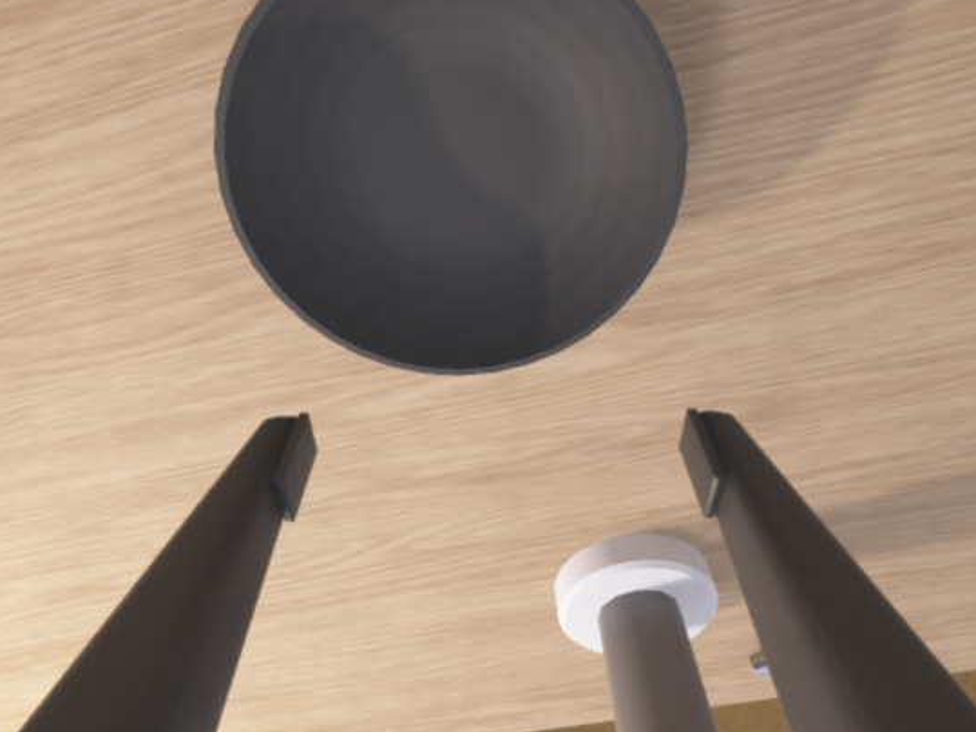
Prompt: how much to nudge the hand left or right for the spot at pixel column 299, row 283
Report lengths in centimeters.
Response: 7 cm to the left

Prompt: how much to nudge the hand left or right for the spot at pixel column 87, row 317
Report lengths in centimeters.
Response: 17 cm to the left

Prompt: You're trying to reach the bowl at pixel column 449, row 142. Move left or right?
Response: left

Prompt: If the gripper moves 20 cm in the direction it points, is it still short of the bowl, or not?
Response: no

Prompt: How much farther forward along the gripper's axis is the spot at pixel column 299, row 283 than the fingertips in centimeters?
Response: 11 cm

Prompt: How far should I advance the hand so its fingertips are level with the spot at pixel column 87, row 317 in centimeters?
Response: 13 cm

